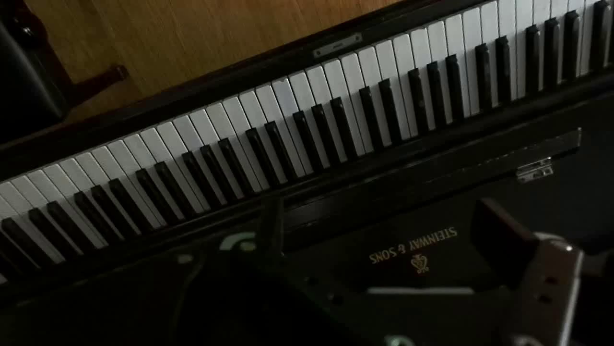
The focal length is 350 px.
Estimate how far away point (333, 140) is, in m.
0.51
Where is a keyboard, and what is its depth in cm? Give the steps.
Position in the image: (359, 90)
Edge pixels: (272, 51), (318, 176)
Size in pixels = sqrt((318 - 272)^2 + (176 - 51)^2) = 133 px
True size: about 19.2 cm
Depth = focal length * true size / size in pixels = 350 * 19.2 / 133 = 50.5 cm
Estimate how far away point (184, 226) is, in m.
0.53
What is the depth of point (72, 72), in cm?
115.6
